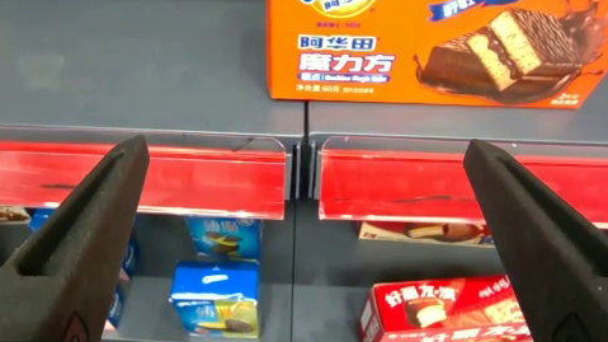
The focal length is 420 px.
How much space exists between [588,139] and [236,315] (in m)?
0.390

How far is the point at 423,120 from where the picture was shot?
232 millimetres

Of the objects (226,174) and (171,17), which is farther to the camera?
(171,17)

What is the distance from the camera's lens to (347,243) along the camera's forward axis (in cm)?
63.1

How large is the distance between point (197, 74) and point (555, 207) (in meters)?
0.208

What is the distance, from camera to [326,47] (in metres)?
0.207

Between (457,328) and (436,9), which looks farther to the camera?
(457,328)

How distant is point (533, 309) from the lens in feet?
0.312

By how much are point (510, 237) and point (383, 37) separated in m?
0.130

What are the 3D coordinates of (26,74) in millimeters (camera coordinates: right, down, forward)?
(-174, -61, 248)

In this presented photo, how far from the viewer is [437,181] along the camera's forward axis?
0.223 meters

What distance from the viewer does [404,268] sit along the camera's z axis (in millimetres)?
610

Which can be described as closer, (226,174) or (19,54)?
(226,174)

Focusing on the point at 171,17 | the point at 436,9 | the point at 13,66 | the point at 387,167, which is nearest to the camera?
the point at 436,9

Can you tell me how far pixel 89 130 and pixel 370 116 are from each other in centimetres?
15.5

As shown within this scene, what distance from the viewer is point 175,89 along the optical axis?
0.793ft

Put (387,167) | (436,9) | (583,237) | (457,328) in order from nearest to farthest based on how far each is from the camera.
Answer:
(583,237) < (436,9) < (387,167) < (457,328)

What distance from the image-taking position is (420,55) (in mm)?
212

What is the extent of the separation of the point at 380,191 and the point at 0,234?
2.026 ft

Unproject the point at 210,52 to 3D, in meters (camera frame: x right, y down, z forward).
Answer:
(-0.061, -0.077, 0.264)

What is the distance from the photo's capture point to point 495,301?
47.9 cm

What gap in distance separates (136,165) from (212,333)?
0.474 m

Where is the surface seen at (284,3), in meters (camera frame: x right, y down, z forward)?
(-0.009, -0.077, 0.187)
